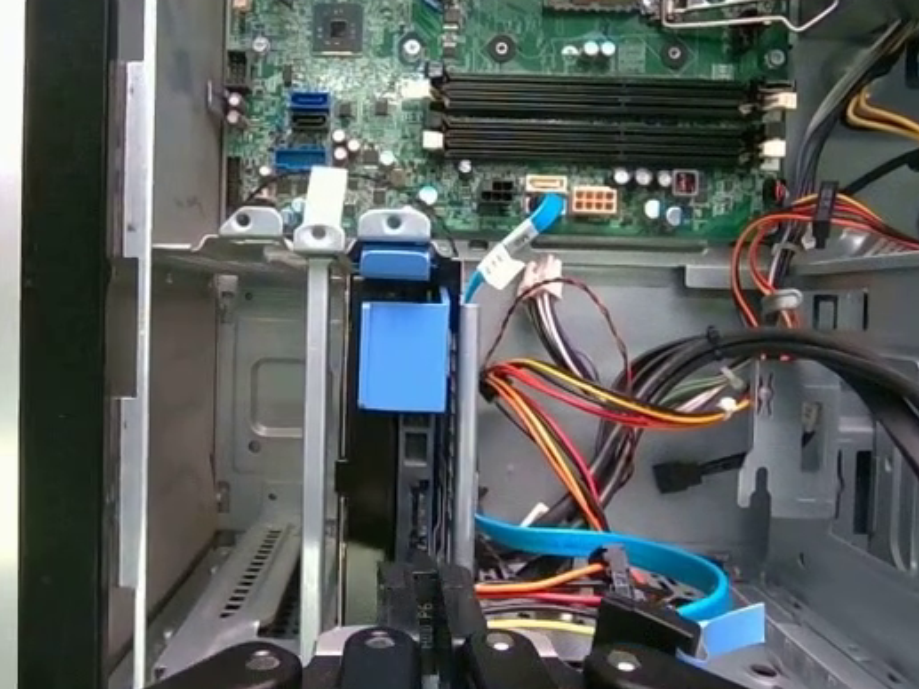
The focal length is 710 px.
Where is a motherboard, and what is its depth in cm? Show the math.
Pixel: (461, 47)
Endpoints: (228, 60), (788, 65)
Apparent span = √((788 − 228)² + (65 − 60)²) = 560 px
Real span ≈ 24.3 cm
Distance from the camera = focal length × real span / apparent span = 710 × 24.3 / 560 = 30.8 cm
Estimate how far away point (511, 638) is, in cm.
10.8
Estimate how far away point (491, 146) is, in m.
0.301
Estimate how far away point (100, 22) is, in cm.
15.3
